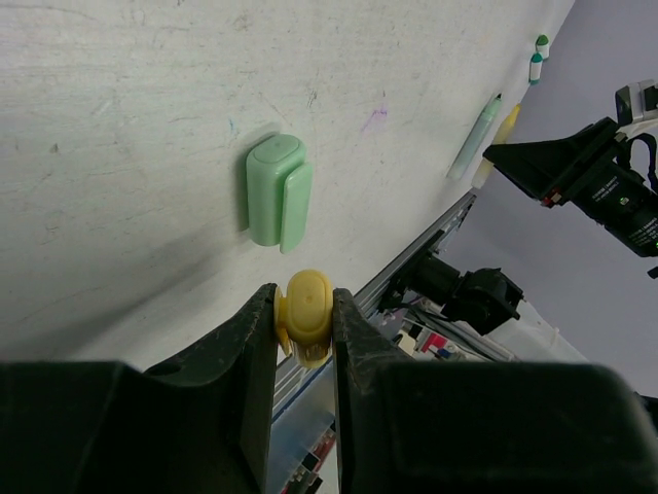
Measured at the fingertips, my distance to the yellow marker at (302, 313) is 2.3 centimeters.
